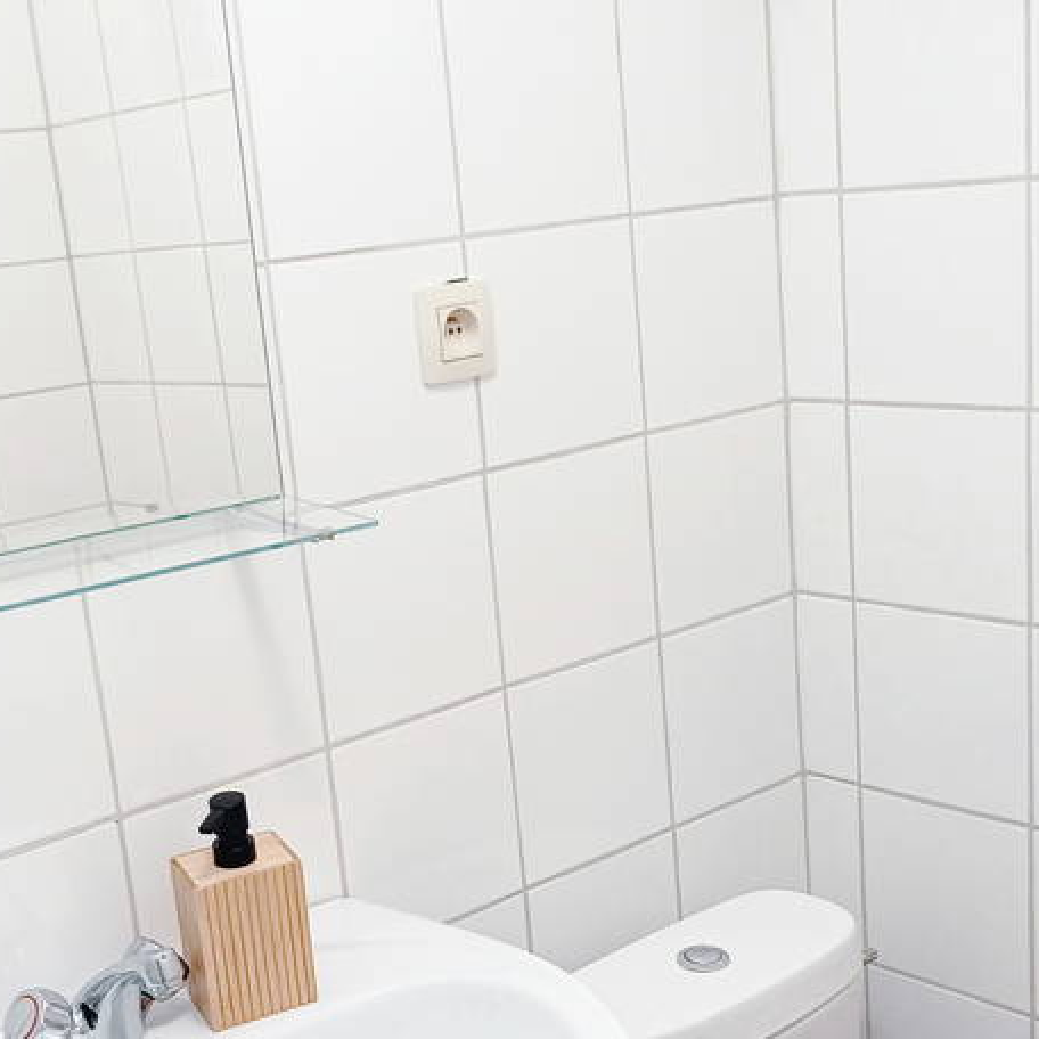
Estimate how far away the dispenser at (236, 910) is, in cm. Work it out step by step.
Edge pixels: (225, 790), (257, 1021)
Actual span ~ 17.5 cm
Span in the image = sqrt((257 - 225)**2 + (1021 - 790)**2) = 233 px
Focal length ~ 1940 px
Depth = focal length * actual span / span in the image = 1940 * 17.5 / 233 = 145.7 cm
